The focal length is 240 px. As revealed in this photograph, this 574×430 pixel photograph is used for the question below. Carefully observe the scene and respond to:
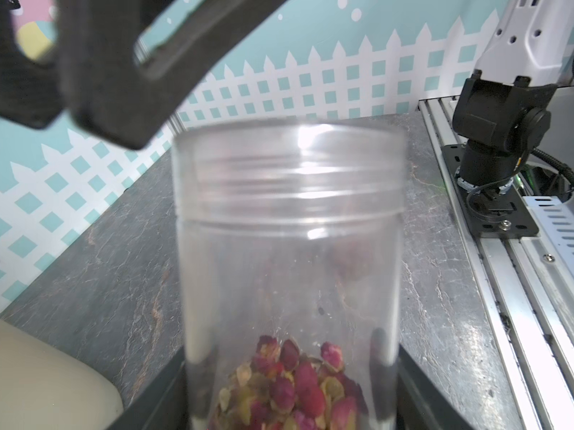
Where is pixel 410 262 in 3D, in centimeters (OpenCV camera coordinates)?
(15.8, 5.6, 30.3)

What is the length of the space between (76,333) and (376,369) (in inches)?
17.42

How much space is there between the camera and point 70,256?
1.560ft

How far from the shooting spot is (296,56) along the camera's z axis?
58.7 centimetres

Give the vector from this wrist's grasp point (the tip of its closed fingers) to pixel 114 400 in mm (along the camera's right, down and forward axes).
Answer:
(-167, 117, 140)

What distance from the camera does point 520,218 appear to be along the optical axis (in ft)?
0.968

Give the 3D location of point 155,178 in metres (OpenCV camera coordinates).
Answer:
(-0.333, -0.087, 0.614)

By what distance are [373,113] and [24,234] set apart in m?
0.809

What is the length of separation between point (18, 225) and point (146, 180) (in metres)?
0.237

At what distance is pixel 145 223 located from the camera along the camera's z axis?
19.28 inches

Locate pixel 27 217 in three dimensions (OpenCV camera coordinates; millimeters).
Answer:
(-509, 4, 484)

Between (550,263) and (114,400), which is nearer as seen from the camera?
(114,400)

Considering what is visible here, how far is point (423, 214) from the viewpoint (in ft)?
1.145

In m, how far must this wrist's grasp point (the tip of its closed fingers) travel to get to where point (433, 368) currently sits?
0.207

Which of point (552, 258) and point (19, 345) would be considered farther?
point (552, 258)

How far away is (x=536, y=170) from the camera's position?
1.129 ft

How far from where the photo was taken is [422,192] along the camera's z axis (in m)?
0.379

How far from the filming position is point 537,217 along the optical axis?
11.78 inches

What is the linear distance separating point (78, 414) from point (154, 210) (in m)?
0.368

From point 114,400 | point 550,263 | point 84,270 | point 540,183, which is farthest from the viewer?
point 84,270

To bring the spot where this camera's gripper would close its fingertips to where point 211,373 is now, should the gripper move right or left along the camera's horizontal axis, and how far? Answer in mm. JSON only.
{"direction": "left", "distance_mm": 21}

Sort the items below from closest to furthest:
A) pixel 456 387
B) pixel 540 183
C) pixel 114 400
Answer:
pixel 456 387 → pixel 114 400 → pixel 540 183

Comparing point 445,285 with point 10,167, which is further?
point 10,167

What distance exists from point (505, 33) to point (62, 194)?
78.7 centimetres

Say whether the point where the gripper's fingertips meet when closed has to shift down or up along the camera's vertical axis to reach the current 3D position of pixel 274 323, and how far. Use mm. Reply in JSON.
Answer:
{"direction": "up", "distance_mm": 25}

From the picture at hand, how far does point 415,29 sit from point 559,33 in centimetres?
34.6

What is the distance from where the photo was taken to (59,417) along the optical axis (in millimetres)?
186
